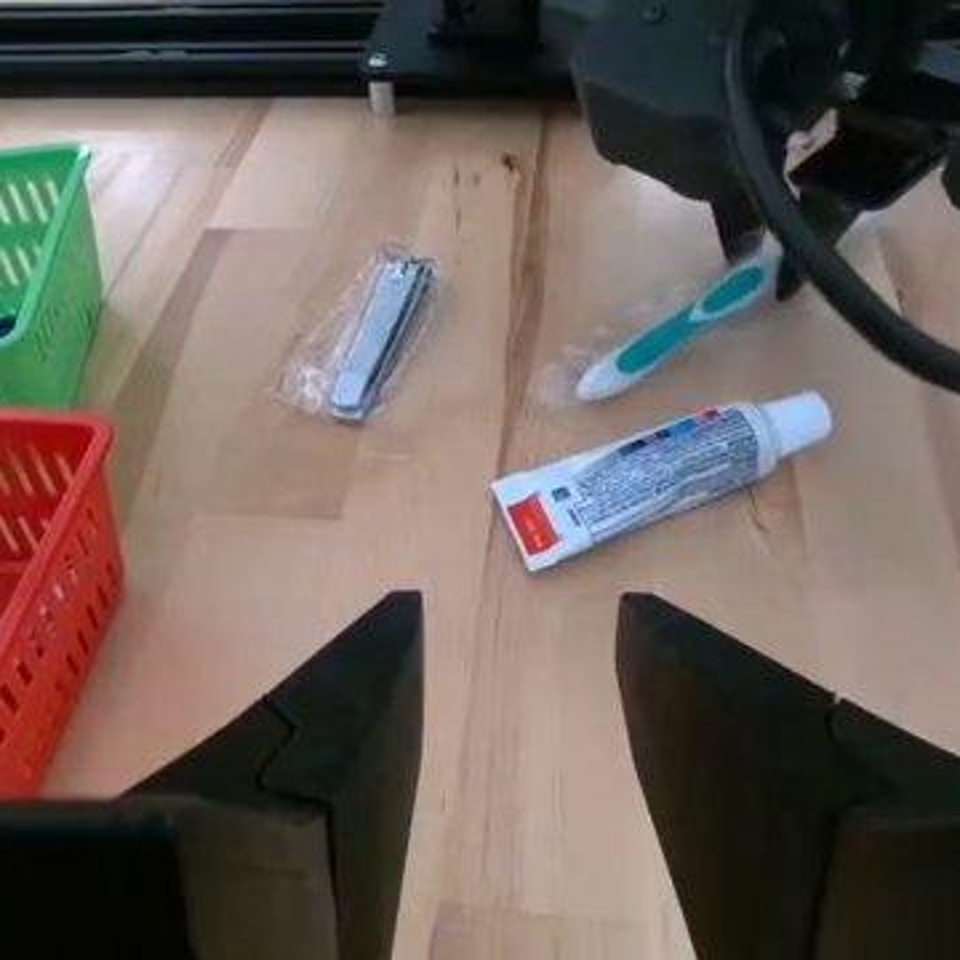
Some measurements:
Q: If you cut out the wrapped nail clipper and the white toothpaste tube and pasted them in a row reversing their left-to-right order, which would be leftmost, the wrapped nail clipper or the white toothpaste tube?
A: the white toothpaste tube
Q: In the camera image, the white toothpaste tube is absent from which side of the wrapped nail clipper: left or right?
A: left
